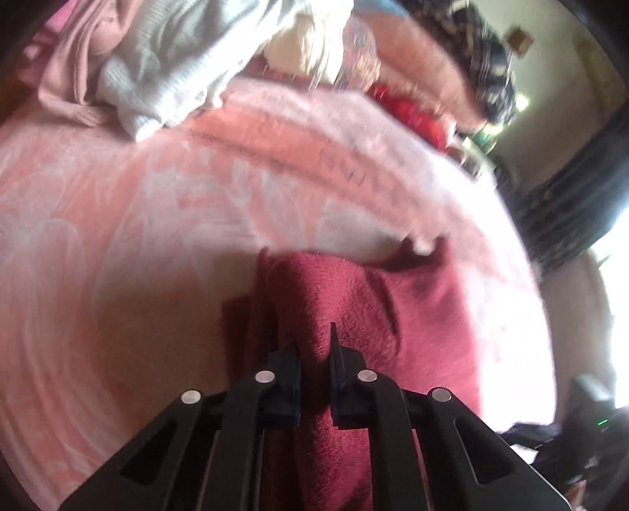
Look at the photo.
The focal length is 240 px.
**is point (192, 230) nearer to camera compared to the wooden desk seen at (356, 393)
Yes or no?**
not in the image

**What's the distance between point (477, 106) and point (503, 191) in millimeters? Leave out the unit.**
1622

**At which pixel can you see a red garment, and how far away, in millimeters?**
(354, 299), 157 millimeters

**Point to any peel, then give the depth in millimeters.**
no peel in view

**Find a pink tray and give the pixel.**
no pink tray in this image

